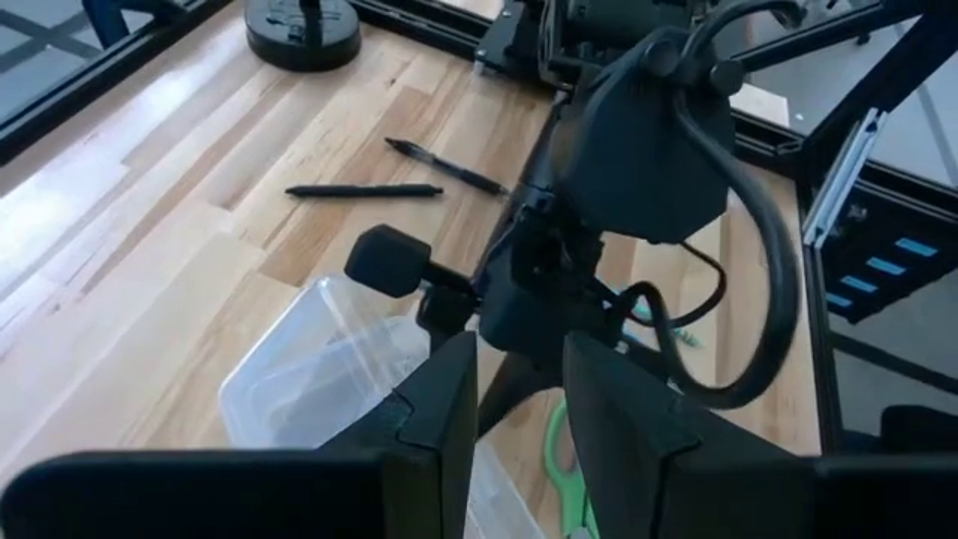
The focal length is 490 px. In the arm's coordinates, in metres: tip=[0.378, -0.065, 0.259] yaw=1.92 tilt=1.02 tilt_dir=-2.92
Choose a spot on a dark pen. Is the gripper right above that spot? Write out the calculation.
Dark pen: pixel (407, 148)
Where the gripper would land: below the image
Error right in the image ~ -0.041 m
Error up in the image ~ 0.355 m
Image right, in the arm's axes = (cos(yaw), sin(yaw)) = (cos(1.92), sin(1.92)) = (-0.342, 0.940)
Image up, in the arm's axes = (-sin(yaw), cos(yaw)) = (-0.940, -0.342)
Move = error right * image right + error up * image up = -0.041 * (-0.342, 0.940) + 0.355 * (-0.940, -0.342) = (-0.320, -0.160) m
Target = tip + move = (0.378, -0.065) + (-0.320, -0.160) = (0.058, -0.225) m
Length of the move = sqrt((-0.320)**2 + (-0.160)**2) = 0.358 m
Lined up (within 0.02 m)? 0.358 >= 0.02, so no
